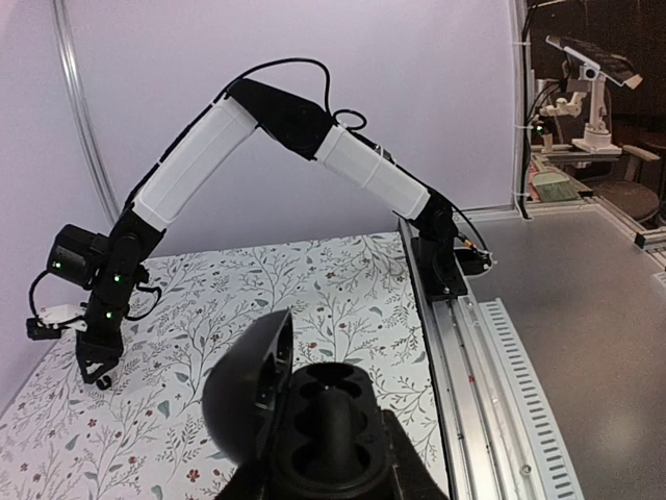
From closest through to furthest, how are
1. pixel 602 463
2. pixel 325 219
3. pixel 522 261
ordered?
pixel 602 463 → pixel 522 261 → pixel 325 219

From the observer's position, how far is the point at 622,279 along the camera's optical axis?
0.481m

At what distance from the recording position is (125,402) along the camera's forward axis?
0.427 m

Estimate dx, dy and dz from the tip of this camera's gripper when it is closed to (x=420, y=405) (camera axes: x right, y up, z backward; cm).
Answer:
(10.6, -13.5, -28.3)

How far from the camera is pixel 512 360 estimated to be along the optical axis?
0.402 meters

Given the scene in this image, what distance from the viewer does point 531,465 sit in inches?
10.79

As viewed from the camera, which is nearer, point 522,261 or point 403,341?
point 403,341

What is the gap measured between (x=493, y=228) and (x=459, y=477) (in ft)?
1.787

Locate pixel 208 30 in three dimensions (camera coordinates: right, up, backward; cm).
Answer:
(-25.6, 45.3, -62.8)

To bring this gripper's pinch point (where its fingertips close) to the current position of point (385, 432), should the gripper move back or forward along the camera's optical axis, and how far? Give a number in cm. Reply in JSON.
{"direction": "back", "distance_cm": 1.8}

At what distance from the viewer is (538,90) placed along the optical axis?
61.8 cm

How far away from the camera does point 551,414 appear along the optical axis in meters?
0.319

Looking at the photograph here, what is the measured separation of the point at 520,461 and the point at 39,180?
95.8 centimetres

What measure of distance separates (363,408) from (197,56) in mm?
785

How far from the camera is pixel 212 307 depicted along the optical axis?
24.12 inches

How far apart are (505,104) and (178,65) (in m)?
0.716

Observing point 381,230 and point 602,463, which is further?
point 381,230

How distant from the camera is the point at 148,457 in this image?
34.4cm

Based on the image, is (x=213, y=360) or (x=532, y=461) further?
(x=213, y=360)

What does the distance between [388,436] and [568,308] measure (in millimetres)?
525

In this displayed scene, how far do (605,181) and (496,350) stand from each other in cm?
181.1

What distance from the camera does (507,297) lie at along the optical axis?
1.687 feet

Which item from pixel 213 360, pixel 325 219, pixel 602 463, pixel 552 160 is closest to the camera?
pixel 602 463

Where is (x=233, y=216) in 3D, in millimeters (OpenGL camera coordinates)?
(-232, 70, -834)

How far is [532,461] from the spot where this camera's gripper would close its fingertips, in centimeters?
32.4

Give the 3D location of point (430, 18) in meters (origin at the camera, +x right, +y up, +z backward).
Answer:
(0.201, 0.453, -0.592)

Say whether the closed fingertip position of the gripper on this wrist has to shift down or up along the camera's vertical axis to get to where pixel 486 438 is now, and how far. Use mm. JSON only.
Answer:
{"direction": "down", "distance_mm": 157}
